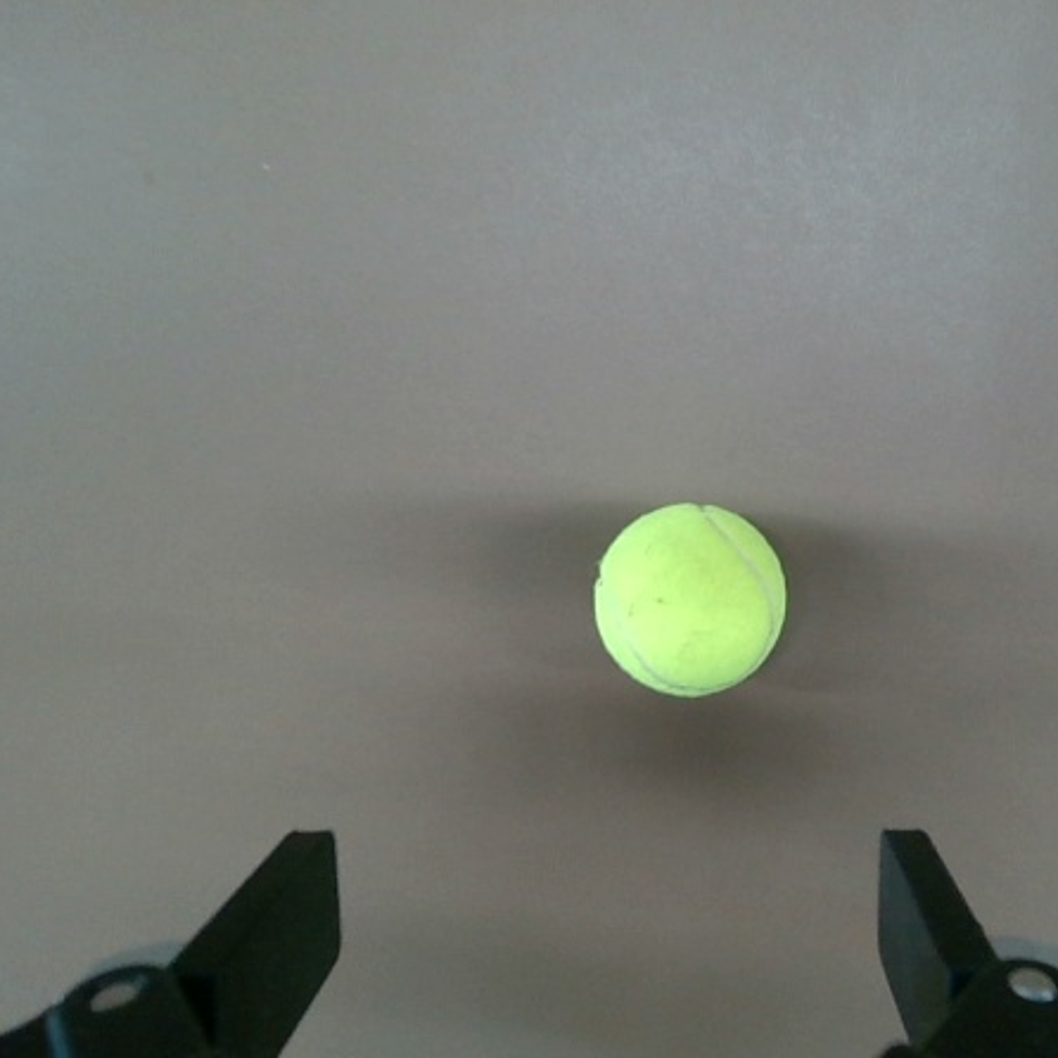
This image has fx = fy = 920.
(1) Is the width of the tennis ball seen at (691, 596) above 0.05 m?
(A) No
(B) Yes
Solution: B
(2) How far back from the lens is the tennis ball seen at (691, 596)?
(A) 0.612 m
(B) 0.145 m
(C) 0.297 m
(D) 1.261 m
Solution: C
